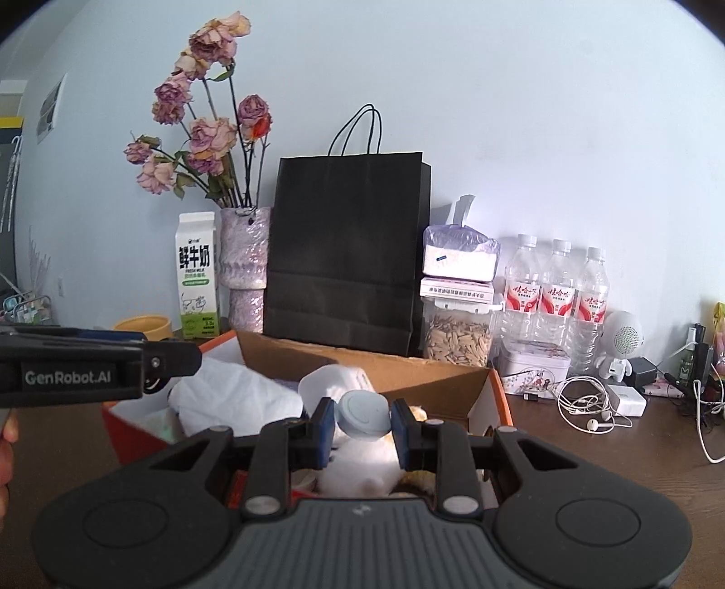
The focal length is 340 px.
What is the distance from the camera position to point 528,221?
49.8cm

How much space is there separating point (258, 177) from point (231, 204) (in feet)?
0.273

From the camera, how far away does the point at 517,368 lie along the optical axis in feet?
1.431

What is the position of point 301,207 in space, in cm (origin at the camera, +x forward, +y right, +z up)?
(51.9, -10.2, 19.5)

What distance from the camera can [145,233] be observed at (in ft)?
2.594

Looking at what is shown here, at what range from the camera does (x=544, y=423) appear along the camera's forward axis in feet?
1.216

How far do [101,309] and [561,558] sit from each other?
1.373 meters

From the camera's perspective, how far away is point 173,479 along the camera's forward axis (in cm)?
5.8

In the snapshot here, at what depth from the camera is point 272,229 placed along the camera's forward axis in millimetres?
542

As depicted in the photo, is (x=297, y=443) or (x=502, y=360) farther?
(x=502, y=360)

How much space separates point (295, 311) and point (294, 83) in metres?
0.473

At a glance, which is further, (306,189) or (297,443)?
(306,189)

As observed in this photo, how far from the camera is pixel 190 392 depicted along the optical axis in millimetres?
250

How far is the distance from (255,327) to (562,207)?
59.1 cm

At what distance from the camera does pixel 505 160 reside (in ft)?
1.583

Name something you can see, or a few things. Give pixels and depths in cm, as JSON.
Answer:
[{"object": "pale cap", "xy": [365, 415], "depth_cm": 13.4}]

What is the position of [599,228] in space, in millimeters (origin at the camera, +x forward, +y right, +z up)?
(457, 404, 169)

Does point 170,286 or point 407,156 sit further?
point 170,286
